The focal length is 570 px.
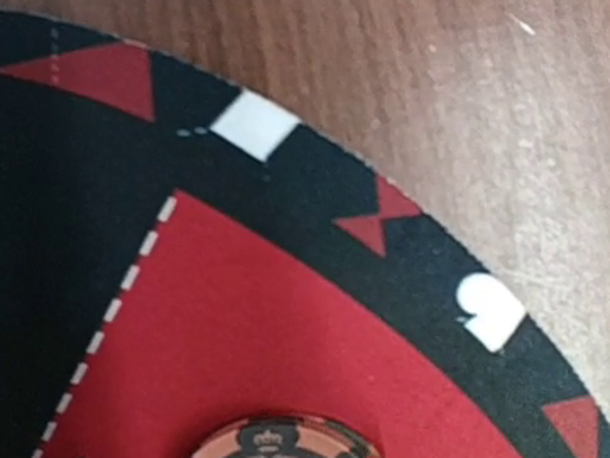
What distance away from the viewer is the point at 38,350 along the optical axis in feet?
0.349

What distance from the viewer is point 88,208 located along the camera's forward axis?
0.354 ft

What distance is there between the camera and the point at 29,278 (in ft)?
0.352

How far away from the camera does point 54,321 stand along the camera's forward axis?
10.7cm

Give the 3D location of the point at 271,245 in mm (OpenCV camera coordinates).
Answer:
(-6, 3, 107)

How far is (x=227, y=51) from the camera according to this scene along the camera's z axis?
112mm

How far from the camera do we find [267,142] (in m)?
0.109

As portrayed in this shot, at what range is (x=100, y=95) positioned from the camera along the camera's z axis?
0.109 m

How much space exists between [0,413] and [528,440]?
110mm

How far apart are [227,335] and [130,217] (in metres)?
0.030

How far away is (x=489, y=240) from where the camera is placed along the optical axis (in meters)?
0.110

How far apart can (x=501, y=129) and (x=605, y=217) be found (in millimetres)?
30

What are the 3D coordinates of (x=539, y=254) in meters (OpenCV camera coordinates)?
(0.048, 0.005, 0.110)

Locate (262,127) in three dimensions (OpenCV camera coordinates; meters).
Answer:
(-0.008, -0.020, 0.109)

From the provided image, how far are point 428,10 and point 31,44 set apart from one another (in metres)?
0.086

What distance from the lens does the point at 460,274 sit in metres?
0.107

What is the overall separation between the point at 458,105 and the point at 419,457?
7.0 cm
